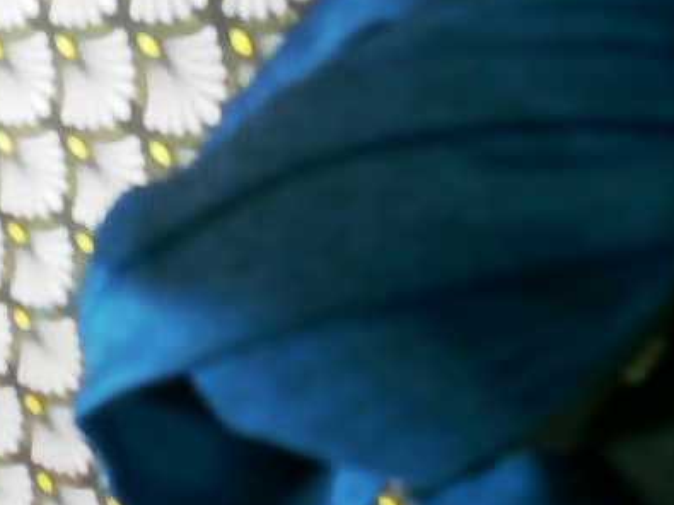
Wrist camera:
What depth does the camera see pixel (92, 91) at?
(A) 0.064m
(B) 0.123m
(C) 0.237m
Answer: (C) 0.237m
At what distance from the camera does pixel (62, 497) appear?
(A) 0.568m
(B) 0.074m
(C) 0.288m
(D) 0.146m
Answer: (C) 0.288m
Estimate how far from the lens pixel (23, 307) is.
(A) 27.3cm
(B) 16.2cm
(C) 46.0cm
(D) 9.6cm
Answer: (A) 27.3cm
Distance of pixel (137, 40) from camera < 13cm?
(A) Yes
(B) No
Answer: (B) No
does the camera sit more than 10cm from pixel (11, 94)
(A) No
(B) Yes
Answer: (B) Yes
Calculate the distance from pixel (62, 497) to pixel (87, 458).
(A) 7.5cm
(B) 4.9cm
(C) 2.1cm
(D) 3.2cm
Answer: (C) 2.1cm
